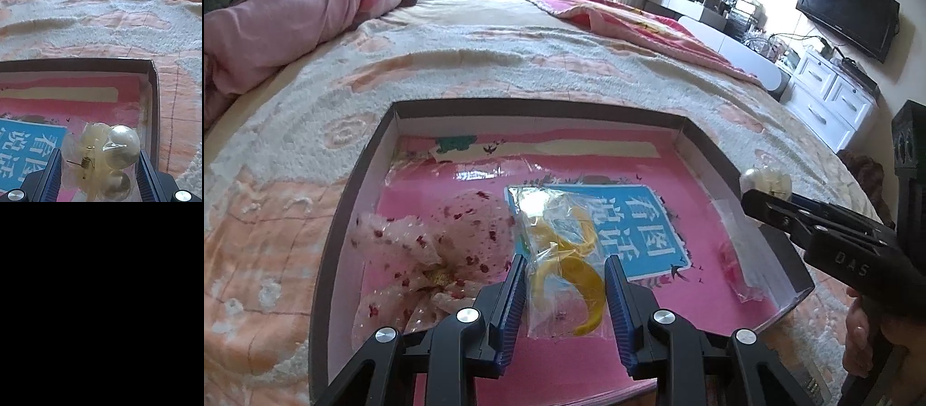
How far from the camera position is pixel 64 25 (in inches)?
16.55

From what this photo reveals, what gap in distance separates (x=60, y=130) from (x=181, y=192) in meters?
0.154

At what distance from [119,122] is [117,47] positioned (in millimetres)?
158

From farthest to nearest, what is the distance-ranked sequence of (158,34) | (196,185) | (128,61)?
1. (158,34)
2. (128,61)
3. (196,185)

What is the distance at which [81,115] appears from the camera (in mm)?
225

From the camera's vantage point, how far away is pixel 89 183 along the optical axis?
0.376 ft

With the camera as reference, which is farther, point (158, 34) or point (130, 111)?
point (158, 34)

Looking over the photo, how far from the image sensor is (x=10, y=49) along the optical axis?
0.382 metres

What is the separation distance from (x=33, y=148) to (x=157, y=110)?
120 mm

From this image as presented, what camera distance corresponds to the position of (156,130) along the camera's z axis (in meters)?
0.153

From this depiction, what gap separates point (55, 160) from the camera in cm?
10.6

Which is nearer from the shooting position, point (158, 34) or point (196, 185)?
point (196, 185)

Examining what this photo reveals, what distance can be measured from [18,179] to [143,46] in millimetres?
259

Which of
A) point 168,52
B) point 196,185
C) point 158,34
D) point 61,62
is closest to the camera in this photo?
point 196,185

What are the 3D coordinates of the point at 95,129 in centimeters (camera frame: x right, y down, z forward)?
(-0.3, 1.6, 12.3)

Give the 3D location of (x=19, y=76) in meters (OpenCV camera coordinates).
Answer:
(-0.111, -0.033, 0.275)

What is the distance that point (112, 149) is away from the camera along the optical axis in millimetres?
112

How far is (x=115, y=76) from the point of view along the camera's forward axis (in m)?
0.247

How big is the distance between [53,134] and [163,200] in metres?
0.151

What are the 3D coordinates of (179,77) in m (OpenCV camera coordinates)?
(0.101, -0.030, 0.258)

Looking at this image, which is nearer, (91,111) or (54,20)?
(91,111)

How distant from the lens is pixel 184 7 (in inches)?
16.59

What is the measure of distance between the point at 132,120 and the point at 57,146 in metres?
0.078
